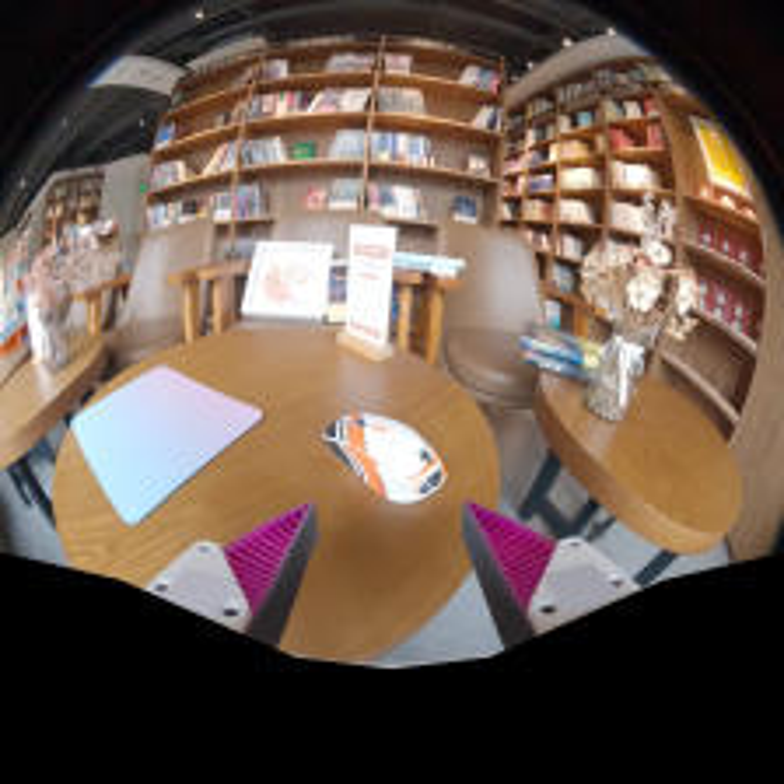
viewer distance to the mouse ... 256 mm
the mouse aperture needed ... 63 mm
